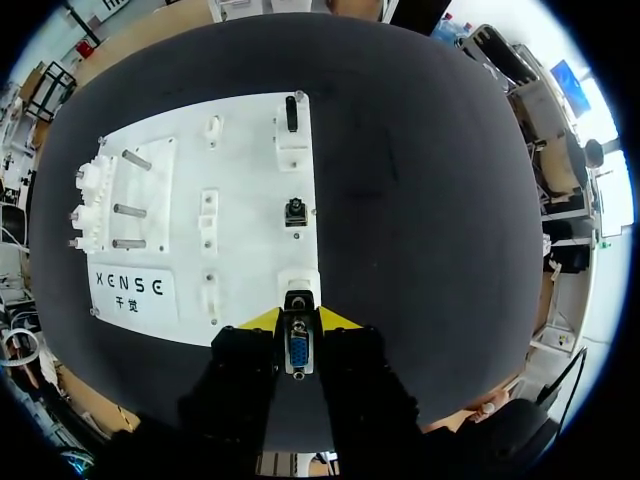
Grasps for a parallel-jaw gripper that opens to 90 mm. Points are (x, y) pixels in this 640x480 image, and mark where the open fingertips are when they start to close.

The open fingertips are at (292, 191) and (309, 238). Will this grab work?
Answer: Yes

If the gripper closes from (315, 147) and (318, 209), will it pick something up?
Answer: No

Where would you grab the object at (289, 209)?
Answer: [[273, 215], [319, 216]]

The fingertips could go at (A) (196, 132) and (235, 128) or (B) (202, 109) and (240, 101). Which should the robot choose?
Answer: A

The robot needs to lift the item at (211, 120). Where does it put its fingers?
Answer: [[199, 132], [231, 129]]

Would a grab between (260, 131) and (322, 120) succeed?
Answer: Yes

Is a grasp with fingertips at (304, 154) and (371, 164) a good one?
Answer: No

